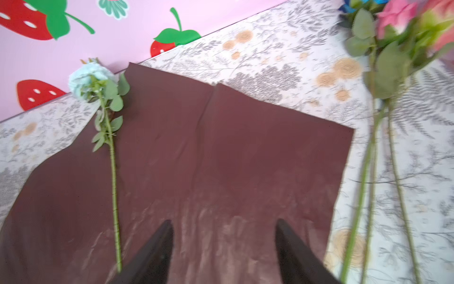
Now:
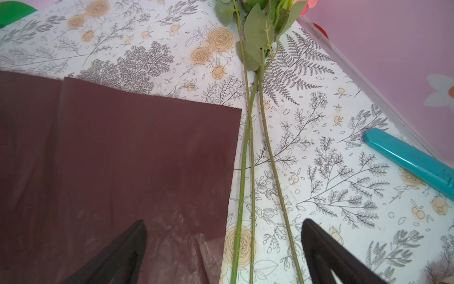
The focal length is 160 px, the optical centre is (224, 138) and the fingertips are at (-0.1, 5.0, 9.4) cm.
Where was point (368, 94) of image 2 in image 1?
out of view
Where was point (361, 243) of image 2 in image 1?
out of view
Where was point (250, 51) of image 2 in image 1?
[381, 82]
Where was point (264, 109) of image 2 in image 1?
[390, 135]
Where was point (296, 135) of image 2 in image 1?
[428, 167]
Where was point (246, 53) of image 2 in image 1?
[377, 83]
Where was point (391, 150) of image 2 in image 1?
out of view
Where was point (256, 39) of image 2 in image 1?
[390, 72]
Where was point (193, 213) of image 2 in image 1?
[304, 202]
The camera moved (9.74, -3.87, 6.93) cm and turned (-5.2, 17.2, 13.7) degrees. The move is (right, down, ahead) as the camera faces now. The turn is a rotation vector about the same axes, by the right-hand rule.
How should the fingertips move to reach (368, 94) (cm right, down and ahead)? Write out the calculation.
Same point in image 1: out of view, so can't triangulate
Estimated depth ~ 21.9 cm
Right of the camera ~ 19.8 cm
Down from the camera ~ -5.7 cm
From the fingertips = (right, down, depth) - fingertips = (19.8, -5.7, 21.9) - (-0.1, 5.0, 9.4) = (19.9, -10.7, 12.5) cm
Would the fingertips close on that exact spot? no
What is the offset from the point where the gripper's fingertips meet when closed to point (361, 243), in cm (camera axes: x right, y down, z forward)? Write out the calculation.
Same point in image 1: out of view, so can't triangulate
Estimated depth ~ 17.4 cm
Right of the camera ~ 15.0 cm
Down from the camera ~ 10.8 cm
From the fingertips = (right, down, depth) - fingertips = (15.0, 10.8, 17.4) - (-0.1, 5.0, 9.4) = (15.1, 5.8, 8.0) cm
Would the fingertips close on that exact spot? no
